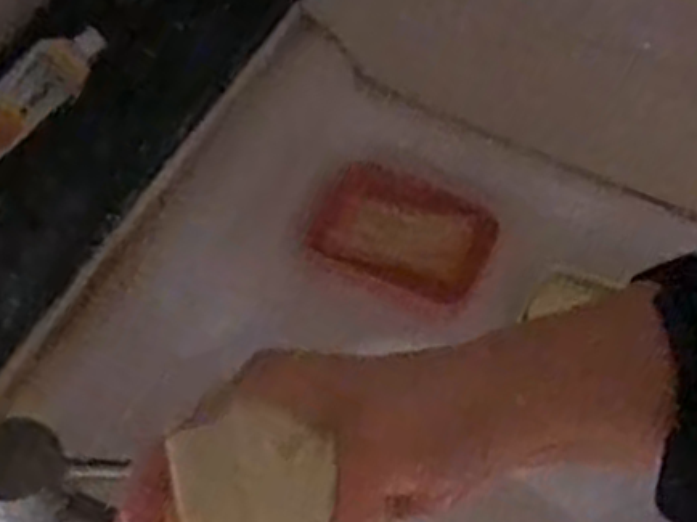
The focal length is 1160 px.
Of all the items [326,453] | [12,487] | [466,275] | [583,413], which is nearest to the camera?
[326,453]

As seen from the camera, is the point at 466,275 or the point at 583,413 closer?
the point at 583,413

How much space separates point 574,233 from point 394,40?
0.643 feet

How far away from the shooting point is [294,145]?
86.0cm

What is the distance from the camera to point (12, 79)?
1.804 feet

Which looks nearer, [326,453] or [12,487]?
[326,453]

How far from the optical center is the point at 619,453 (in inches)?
15.87

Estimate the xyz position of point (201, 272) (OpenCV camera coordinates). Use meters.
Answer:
(-0.098, 0.007, 0.800)

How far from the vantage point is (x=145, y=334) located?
0.773 m

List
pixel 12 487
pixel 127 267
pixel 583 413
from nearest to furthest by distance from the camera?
pixel 583 413 < pixel 12 487 < pixel 127 267

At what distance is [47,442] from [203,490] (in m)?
0.300

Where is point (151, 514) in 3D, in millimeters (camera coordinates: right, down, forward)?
(-57, 75, 352)

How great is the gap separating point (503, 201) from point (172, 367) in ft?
0.895

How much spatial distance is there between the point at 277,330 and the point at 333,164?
13.3 centimetres

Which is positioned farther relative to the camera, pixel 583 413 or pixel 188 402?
pixel 188 402

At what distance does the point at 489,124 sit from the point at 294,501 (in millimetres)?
546

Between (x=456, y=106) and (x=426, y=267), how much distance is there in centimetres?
12.1

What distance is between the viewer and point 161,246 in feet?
2.571

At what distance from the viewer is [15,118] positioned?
54.9 centimetres

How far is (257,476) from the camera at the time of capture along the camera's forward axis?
1.143 feet

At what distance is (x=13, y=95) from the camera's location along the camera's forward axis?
55.0 cm

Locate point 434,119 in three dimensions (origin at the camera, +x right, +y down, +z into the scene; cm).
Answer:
(6.5, -10.6, 87.1)

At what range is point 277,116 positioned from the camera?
86.0 cm
